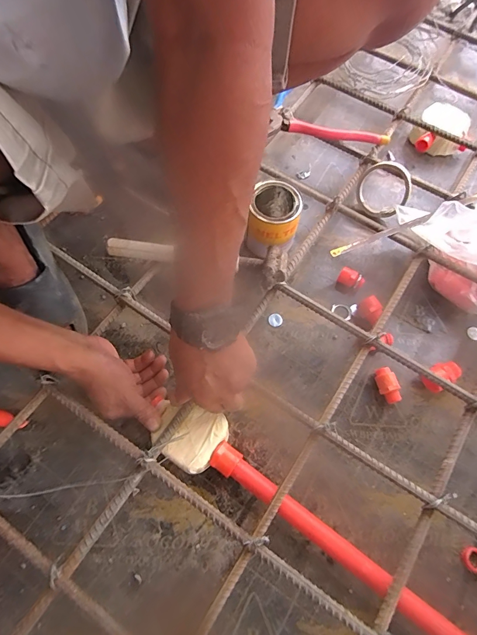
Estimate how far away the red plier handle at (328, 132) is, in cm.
61.5
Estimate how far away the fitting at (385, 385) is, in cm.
51.8
